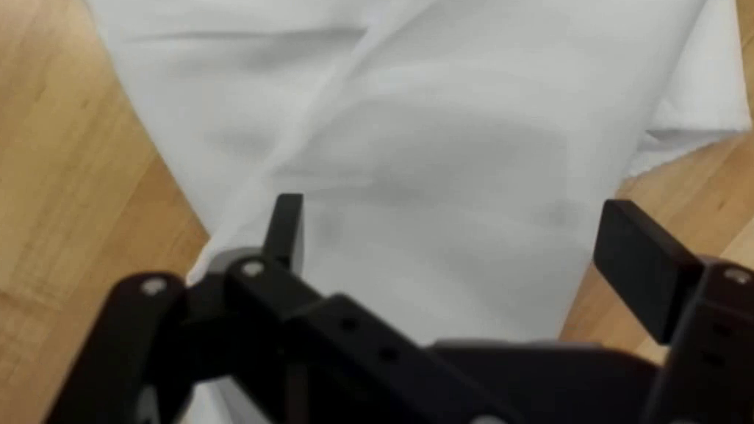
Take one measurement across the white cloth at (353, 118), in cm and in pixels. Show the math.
Physical span ≈ 20.8 cm
Opposite edges: (139, 118), (749, 118)
Span in pixels = 749 − 139 = 610 px
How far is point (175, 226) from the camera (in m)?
0.210
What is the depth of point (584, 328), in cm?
22.2
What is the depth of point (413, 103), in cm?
16.8
